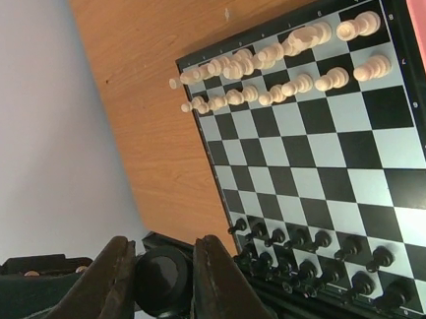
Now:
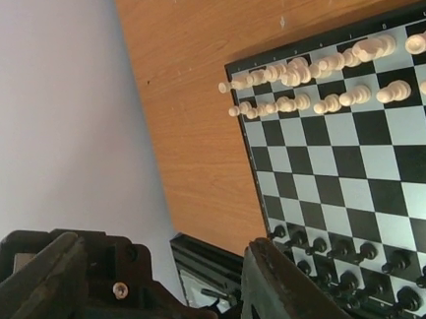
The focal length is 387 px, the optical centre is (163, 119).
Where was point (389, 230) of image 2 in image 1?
[340, 217]
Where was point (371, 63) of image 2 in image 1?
[310, 51]
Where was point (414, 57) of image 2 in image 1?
[349, 43]
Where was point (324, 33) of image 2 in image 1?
[265, 23]
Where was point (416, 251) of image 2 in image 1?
[366, 236]
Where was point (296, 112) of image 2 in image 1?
[245, 105]
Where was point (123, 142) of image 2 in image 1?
[87, 143]
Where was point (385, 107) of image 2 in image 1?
[326, 95]
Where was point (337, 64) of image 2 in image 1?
[276, 54]
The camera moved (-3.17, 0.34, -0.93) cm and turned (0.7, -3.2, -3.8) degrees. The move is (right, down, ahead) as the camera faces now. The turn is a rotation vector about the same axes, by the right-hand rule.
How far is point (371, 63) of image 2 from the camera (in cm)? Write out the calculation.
In image 1: (310, 51)
Lens distortion: small
Without the rotation = (310, 51) rotated by (-0.7, 3.2, 3.8) degrees = (339, 65)
Disparity in x = 339 - 371 = -32 px
Pixels from centre = 339 - 163 = 176 px
Depth = (focal length · move right - pixels from centre · move ahead) / disparity = (387 · (-3.17) - 176 · (-0.93)) / (-32) = (-1226.79 - (-163.68)) / (-32) = -1063.11 / (-32) = 33.2 cm
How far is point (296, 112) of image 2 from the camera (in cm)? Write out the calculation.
In image 1: (245, 105)
Lens distortion: small
Without the rotation = (245, 105) rotated by (-0.7, 3.2, 3.8) degrees = (268, 116)
Disparity in x = 268 - 296 = -28 px
Pixels from centre = 268 - 163 = 105 px
Depth = (focal length · move right - pixels from centre · move ahead) / disparity = (387 · (-3.17) - 105 · (-0.93)) / (-28) = (-1226.79 - (-97.65)) / (-28) = -1129.14 / (-28) = 40.3 cm
